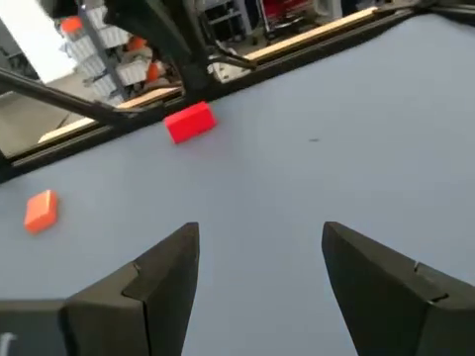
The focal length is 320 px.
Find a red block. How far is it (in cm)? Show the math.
Location: (192, 122)
Endpoints: (169, 131), (211, 112)
Span in the image = sqrt((211 - 169)**2 + (131 - 112)**2) = 46 px
True span ~ 5.9 cm
Distance from the camera = focal length * true span / span in the image = 320 * 5.9 / 46 = 41.0 cm
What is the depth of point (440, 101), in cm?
30.0
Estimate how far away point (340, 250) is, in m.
0.091
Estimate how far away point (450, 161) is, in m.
0.236
